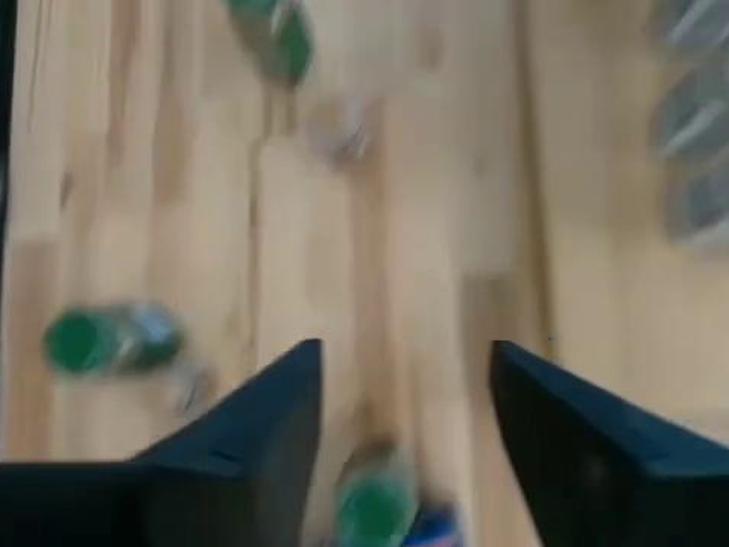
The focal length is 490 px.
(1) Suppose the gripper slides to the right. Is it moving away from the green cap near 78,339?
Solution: yes
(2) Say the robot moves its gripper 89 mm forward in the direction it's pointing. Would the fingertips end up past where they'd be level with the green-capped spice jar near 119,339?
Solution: no
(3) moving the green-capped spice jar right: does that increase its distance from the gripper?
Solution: no
